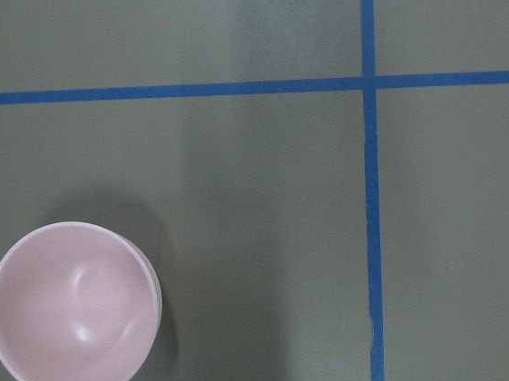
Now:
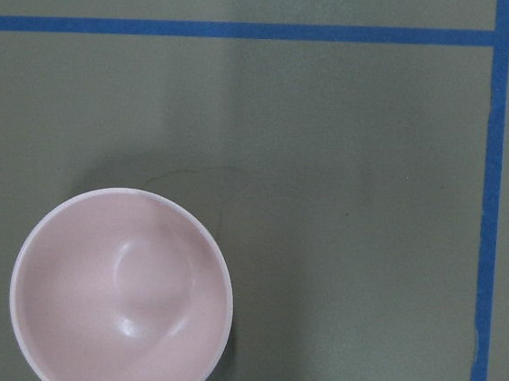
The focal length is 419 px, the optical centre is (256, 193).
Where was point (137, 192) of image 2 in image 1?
[85, 225]
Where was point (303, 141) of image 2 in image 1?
[220, 175]
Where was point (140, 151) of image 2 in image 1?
[92, 191]
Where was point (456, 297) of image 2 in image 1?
[352, 292]
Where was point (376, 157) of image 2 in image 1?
[278, 183]
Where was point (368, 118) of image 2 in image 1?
[270, 152]
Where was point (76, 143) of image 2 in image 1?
[42, 189]
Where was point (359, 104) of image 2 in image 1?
[262, 142]
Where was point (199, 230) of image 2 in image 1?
[132, 251]
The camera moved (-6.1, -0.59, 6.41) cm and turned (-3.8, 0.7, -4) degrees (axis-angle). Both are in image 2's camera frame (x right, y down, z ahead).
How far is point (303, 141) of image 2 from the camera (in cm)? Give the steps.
In image 1: (220, 175)
Lens distortion: small
Without the rotation = (220, 175) rotated by (3.8, -0.7, 4) degrees = (217, 144)
Shift in x = 217 - 303 = -86 px
Pixels from centre = 217 - 256 = -39 px
Depth = (focal length × move right - pixels from centre × move ahead) / shift = (419 × (-6.1) - (-39) × 6.41) / (-86) = (-2555.9 - (-249.99)) / (-86) = -2305.91 / (-86) = 26.8 cm
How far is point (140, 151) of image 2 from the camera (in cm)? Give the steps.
In image 1: (92, 191)
Lens distortion: small
Without the rotation = (92, 191) rotated by (3.8, -0.7, 4) degrees = (87, 151)
Shift in x = 87 - 140 = -53 px
Pixels from centre = 87 - 256 = -169 px
Depth = (focal length × move right - pixels from centre × move ahead) / shift = (419 × (-6.1) - (-169) × 6.41) / (-53) = (-2555.9 - (-1083.29)) / (-53) = -1472.61 / (-53) = 27.8 cm
